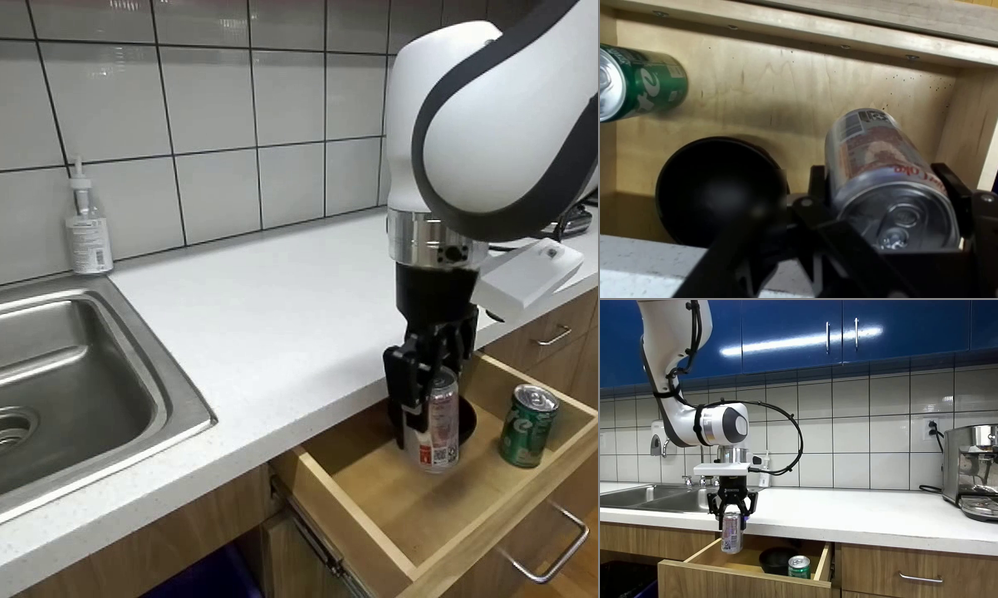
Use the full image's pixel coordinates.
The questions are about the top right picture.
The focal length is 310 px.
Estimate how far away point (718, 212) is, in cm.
31.6
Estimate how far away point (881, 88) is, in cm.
31.3
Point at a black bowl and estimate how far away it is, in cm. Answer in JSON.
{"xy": [717, 186], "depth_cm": 31.0}
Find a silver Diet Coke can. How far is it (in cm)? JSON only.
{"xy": [882, 152], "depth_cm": 14.5}
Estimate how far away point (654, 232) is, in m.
0.301
